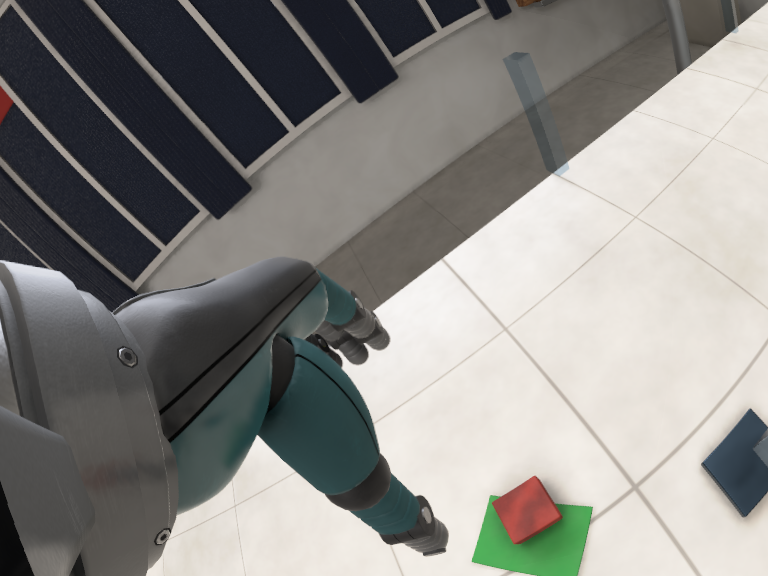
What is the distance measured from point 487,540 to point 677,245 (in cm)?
49.8

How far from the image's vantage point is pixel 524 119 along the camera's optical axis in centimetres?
241.5

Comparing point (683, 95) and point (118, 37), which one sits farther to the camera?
point (118, 37)

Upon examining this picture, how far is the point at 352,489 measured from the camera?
0.313ft

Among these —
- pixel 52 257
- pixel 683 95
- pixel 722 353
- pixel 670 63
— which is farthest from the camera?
pixel 670 63

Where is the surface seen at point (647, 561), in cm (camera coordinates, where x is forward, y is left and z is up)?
(24.1, -28.0, -29.0)

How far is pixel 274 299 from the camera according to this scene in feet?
0.316

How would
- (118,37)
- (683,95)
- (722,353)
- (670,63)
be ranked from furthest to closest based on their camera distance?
(670,63), (118,37), (683,95), (722,353)

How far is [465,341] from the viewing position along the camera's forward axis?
0.565 meters

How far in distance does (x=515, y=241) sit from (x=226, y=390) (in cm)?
63.9

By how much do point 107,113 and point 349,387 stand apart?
2.308m

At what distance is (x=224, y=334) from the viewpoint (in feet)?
0.229

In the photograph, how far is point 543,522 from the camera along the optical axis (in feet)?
1.033

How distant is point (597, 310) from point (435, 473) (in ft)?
1.058

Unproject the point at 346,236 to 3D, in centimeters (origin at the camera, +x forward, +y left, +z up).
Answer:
(261.5, 26.9, 36.9)

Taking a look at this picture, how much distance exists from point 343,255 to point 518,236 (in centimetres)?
198.5

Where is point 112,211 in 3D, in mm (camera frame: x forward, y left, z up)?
(1811, 1676, 472)

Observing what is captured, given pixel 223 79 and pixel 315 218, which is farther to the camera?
pixel 315 218

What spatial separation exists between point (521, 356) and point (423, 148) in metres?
2.209

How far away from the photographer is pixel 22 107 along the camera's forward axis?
1208mm

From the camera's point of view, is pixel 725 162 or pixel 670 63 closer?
pixel 725 162

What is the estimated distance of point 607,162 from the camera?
61.7cm

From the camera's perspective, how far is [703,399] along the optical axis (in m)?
0.307
